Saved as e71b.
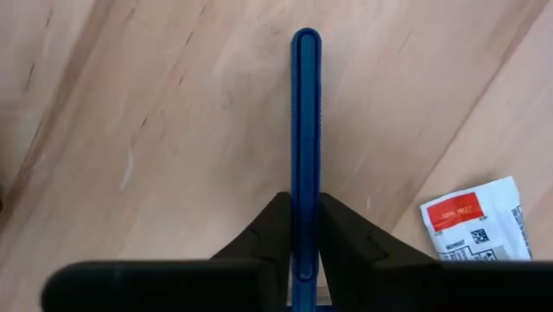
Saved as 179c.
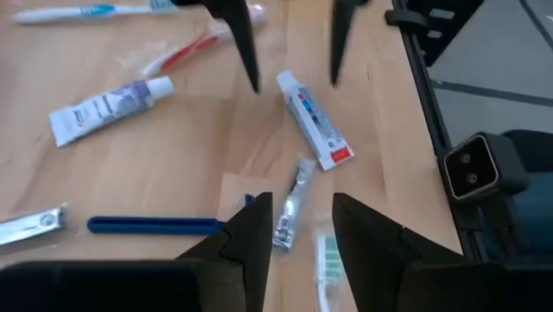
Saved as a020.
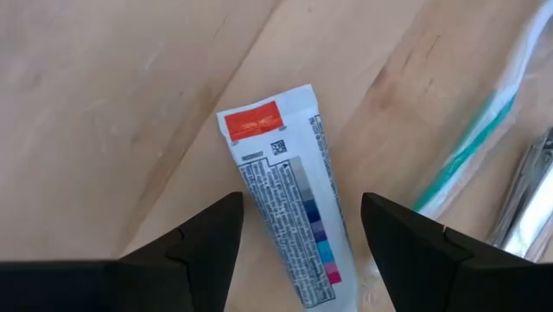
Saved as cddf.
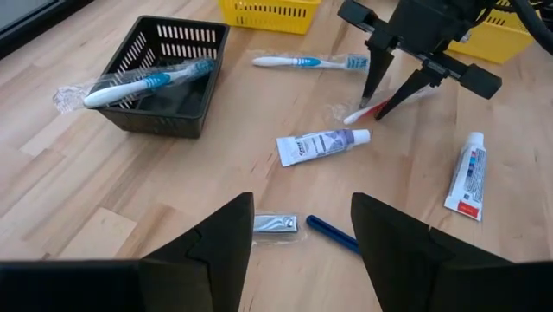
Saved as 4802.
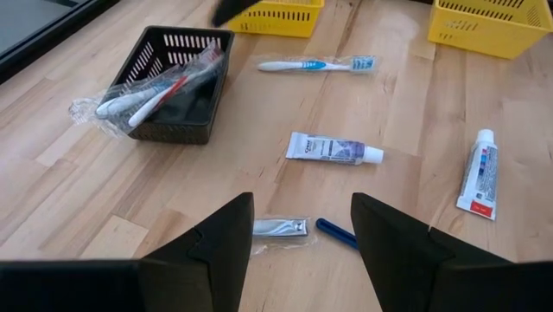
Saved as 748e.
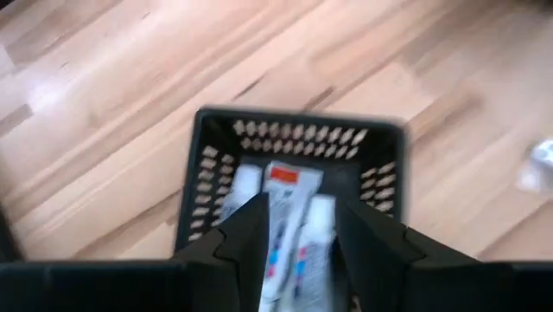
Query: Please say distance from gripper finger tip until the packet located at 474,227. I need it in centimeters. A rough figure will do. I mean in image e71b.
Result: My estimate: 7 centimetres.
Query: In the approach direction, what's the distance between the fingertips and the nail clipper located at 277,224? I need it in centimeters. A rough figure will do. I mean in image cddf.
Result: Roughly 12 centimetres ahead of the tips.
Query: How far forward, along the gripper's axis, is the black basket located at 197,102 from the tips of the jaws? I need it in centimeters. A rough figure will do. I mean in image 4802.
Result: 25 centimetres in the pointing direction.
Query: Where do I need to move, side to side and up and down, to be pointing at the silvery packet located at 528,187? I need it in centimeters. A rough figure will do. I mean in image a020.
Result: 9 centimetres to the right and 1 centimetre up to line up with the silvery packet located at 528,187.
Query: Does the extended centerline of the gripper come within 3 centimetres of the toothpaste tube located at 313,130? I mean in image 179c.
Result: yes
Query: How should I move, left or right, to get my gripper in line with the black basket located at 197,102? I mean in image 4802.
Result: From what I can see, left.
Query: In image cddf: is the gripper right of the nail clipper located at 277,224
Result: yes
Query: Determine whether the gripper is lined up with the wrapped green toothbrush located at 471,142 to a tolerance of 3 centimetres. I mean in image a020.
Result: no
